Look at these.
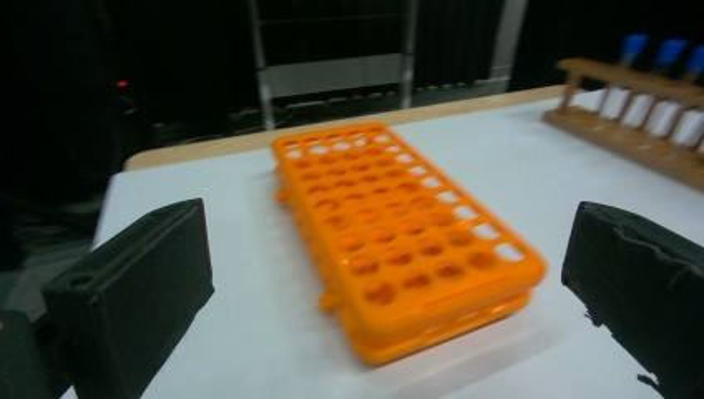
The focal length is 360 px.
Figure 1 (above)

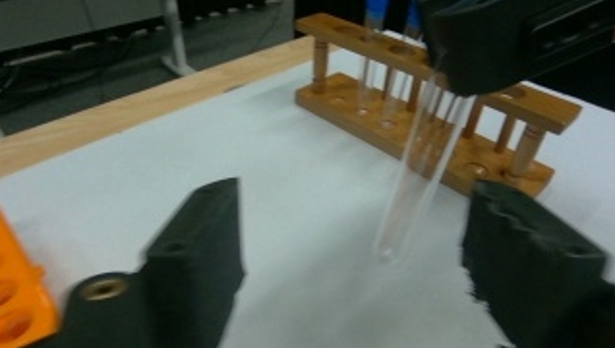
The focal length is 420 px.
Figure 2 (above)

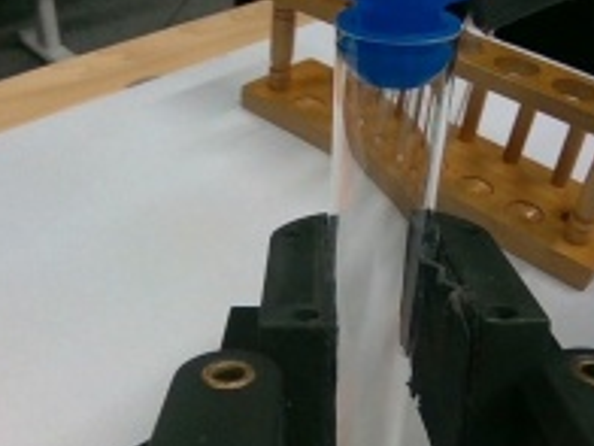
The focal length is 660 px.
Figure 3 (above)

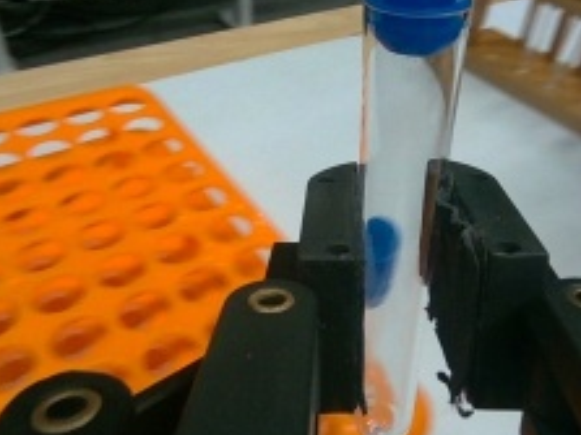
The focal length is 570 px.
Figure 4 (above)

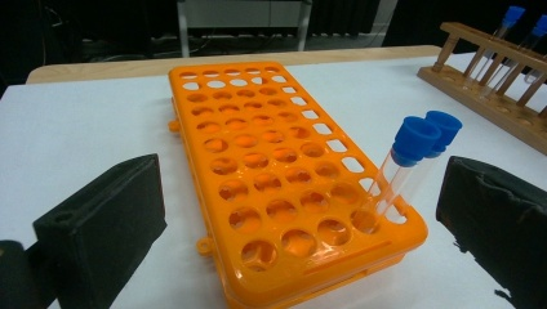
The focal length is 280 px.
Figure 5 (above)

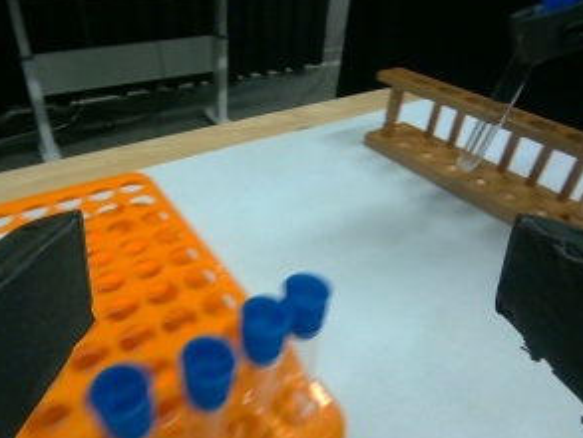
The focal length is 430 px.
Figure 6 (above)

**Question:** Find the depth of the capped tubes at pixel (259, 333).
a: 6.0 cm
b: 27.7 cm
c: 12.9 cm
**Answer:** c

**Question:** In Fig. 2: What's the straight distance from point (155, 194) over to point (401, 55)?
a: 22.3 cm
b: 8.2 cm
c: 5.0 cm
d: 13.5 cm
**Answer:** a

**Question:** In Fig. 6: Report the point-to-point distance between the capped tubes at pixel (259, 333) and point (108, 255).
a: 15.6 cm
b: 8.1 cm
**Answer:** a

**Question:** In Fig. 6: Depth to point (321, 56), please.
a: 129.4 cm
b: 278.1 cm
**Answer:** b

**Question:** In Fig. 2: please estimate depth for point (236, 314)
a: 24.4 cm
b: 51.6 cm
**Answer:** a

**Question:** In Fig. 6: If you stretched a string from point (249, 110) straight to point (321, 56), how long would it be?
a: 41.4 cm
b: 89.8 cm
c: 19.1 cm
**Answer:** b

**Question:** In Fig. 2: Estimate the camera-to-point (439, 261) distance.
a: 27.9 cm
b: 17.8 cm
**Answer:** a

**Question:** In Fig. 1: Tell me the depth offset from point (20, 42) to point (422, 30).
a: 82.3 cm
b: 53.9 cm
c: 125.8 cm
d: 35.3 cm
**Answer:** c

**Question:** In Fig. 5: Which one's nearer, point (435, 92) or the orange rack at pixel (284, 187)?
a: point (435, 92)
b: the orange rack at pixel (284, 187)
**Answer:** b

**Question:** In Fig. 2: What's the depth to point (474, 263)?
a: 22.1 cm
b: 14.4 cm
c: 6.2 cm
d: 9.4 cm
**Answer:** d

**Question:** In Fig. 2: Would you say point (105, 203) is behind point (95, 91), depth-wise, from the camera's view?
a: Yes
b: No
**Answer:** b

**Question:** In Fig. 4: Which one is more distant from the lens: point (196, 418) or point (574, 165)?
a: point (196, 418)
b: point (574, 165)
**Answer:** b

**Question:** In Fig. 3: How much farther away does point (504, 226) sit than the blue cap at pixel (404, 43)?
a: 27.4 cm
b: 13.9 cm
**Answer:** a

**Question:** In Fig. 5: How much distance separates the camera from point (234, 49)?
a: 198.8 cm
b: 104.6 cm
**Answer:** a

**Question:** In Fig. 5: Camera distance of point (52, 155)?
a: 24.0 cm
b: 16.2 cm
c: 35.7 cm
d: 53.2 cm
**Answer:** a

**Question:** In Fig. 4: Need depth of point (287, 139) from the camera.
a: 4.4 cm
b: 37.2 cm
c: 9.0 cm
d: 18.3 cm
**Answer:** b

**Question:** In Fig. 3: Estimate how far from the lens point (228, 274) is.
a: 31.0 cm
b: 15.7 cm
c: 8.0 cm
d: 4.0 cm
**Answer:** a

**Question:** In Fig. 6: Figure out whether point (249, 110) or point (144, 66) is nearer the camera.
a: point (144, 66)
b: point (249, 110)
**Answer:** a

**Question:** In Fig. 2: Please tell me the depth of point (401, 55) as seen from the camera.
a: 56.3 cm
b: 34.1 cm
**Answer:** b

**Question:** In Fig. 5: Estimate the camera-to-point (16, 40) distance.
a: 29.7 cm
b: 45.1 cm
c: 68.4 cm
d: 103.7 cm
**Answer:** d

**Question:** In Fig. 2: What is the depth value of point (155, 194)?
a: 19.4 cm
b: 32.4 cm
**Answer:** b

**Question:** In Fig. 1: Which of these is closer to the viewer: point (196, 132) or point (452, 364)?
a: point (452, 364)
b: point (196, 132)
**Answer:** a

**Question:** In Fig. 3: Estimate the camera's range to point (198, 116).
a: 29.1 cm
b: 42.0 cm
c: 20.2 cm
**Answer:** b

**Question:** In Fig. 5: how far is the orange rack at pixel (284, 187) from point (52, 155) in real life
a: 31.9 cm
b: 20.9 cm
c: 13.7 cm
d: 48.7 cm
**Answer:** b

